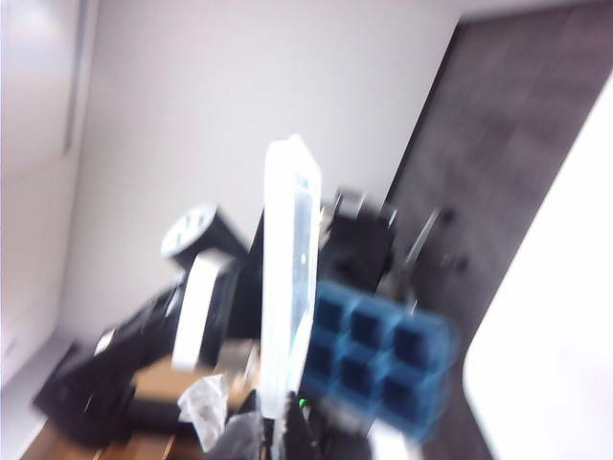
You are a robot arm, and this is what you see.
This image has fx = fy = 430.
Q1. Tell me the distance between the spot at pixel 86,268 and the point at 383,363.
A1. 3.42 meters

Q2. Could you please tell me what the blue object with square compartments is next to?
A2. It is next to a black piece of equipment that looks like part of a robot arm.

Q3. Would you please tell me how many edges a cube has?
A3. Twelve edges.

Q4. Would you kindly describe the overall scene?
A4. This is a blurry, tilted indoor view with pale walls and a dark grey panel. Black and white equipment that looks like a robot arm fills much of the middle, with a blue compartmented object close by. A long, pale, upright object stands out in the foreground.

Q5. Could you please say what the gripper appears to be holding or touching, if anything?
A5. The view is too blurry to be sure, but the gripper may be holding the long, pale, upright object in the foreground.

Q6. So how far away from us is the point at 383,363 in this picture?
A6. 0.27 meters

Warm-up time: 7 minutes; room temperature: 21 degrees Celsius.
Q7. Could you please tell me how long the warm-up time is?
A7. The warm-up time is 7 minutes.

